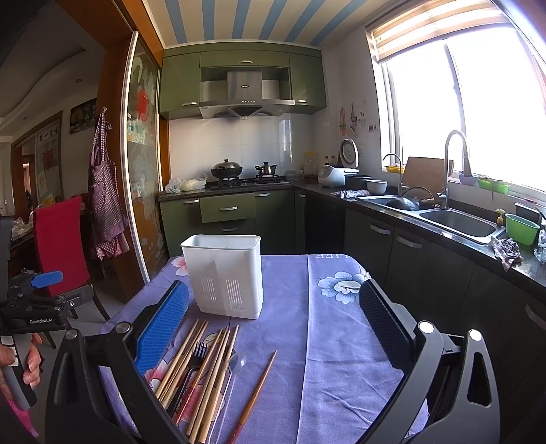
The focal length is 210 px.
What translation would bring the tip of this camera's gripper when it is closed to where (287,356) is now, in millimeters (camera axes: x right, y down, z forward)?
(26, 177, 166)

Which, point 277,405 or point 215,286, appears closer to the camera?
point 277,405

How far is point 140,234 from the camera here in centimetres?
131.4

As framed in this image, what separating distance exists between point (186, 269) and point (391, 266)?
0.812 meters

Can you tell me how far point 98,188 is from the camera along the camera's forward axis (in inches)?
39.29

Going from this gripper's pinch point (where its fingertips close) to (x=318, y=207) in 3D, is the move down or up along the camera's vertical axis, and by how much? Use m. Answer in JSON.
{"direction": "up", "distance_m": 0.169}

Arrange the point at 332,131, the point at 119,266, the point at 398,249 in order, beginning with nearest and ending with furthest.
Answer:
the point at 398,249 → the point at 119,266 → the point at 332,131

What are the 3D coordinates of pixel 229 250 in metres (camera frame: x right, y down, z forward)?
(-0.070, 0.041, 0.343)

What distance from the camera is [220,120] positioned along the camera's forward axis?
2.171 metres

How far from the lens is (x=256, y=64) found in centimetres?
171.3

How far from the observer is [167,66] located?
4.932 ft

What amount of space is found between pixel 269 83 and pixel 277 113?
1.479ft

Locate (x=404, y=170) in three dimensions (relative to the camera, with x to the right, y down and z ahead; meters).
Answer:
(0.937, -0.386, 1.226)

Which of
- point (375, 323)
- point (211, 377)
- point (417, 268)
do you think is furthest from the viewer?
point (417, 268)

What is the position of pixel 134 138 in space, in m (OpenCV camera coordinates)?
(-1.027, -0.656, 1.233)

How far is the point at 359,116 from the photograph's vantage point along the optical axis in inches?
64.18

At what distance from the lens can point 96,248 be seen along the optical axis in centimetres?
113.3

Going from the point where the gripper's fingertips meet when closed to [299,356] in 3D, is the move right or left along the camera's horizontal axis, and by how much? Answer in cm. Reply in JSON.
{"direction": "right", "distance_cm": 4.5}

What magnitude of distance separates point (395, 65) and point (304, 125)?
1428 millimetres

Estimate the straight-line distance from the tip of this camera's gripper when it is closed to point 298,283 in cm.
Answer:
40.1

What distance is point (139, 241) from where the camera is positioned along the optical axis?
1.275 m

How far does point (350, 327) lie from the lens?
1.134 ft

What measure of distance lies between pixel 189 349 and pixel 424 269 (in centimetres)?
76.9

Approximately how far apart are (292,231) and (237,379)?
188.3 cm

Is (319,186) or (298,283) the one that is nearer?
(298,283)

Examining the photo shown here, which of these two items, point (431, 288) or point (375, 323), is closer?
point (375, 323)

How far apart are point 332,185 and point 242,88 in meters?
1.379
